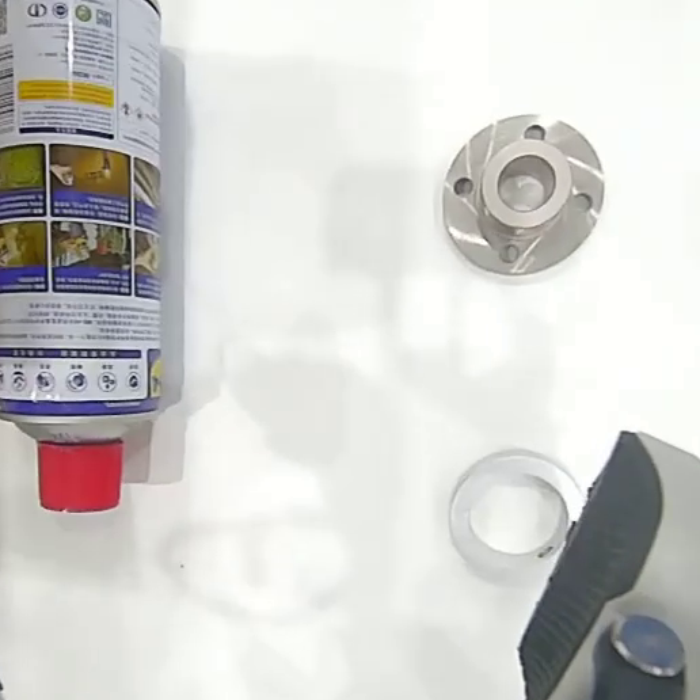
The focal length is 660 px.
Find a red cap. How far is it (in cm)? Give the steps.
Location: (76, 478)
Edges: (40, 478), (121, 475)
Size in the image = √((121 − 40)² + (478 − 475)²) = 81 px
Actual size ≈ 3.2 cm
Distance = focal length × actual size ÷ size in the image = 660 × 3.2 ÷ 81 = 26.1 cm
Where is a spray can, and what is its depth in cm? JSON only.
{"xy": [71, 30], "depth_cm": 22.0}
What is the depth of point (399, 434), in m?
0.27
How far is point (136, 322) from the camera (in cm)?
24.9
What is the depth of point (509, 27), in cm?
24.3
